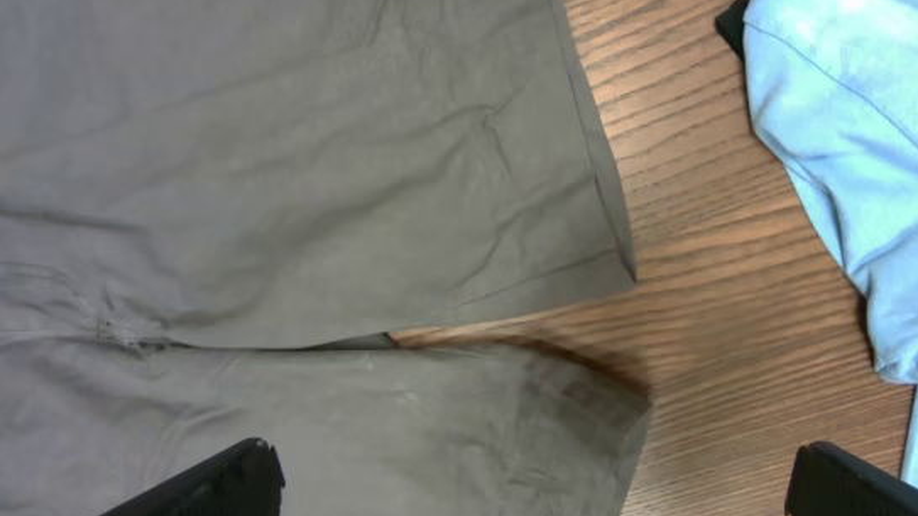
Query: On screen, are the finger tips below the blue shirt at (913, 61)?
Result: Yes
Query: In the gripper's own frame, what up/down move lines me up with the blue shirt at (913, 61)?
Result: 5.4 cm up
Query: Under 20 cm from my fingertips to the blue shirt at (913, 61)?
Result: No
